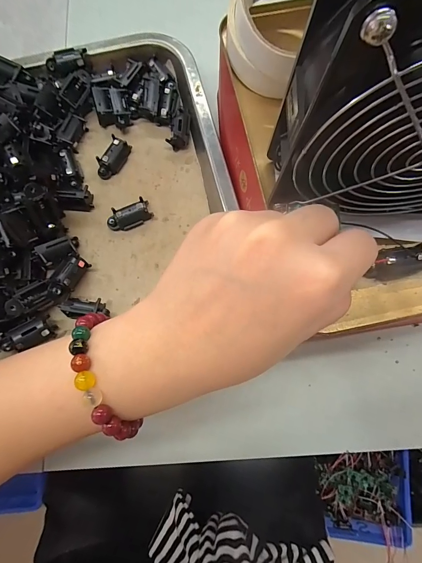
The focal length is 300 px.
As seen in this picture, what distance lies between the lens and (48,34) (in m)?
0.294

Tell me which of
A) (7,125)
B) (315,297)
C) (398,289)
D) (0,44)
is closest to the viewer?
(315,297)

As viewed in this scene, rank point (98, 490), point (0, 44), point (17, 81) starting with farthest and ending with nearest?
1. point (98, 490)
2. point (0, 44)
3. point (17, 81)

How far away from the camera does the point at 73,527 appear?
360mm

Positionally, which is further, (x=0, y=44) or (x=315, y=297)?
(x=0, y=44)

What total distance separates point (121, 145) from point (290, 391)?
24.0 centimetres

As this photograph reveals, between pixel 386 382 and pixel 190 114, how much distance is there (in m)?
0.269

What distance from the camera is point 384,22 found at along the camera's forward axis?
79 mm

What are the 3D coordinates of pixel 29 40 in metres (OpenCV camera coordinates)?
(-0.175, -0.232, 0.293)

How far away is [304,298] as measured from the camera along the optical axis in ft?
0.352

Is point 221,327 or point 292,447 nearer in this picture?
point 221,327

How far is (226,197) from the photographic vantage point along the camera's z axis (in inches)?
9.41

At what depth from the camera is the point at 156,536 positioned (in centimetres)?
31.6

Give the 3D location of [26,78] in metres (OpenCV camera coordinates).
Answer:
(-0.152, -0.168, 0.252)

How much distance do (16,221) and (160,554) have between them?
333 millimetres

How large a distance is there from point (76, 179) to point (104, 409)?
0.197m

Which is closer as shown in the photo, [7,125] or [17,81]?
[7,125]

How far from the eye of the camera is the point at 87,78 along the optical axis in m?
0.258

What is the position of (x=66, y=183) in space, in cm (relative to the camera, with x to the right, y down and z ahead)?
(-11.8, -8.0, 24.9)

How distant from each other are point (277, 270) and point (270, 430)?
0.534ft

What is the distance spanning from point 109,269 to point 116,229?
33 mm

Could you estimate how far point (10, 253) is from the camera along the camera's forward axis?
222mm

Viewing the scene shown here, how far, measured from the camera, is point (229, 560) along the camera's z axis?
8.96 inches
